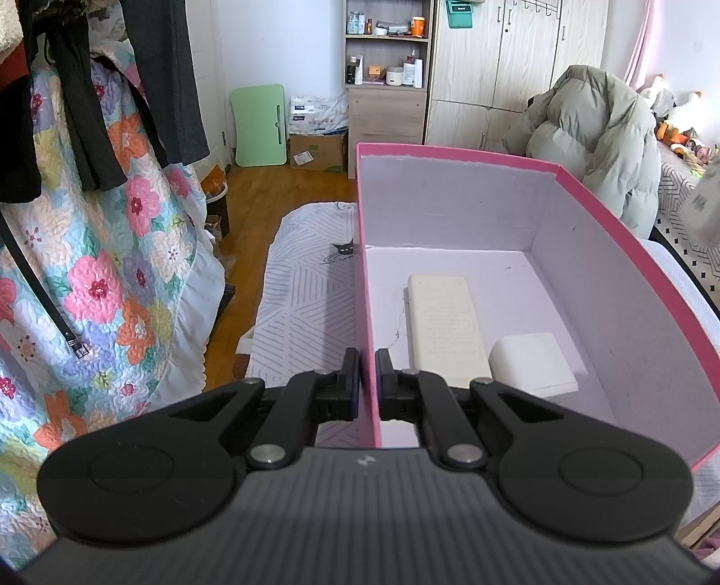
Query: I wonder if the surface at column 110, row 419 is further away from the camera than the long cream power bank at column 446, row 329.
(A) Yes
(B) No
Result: (A)
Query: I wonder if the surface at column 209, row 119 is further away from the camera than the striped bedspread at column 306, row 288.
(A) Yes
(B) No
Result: (A)
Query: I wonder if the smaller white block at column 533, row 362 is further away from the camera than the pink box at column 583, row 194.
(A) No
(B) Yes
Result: (A)
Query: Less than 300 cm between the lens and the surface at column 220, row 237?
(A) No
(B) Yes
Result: (B)
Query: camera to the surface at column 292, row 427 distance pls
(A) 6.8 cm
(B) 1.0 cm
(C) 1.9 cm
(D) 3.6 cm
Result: (A)
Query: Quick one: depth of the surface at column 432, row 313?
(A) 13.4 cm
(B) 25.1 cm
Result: (B)
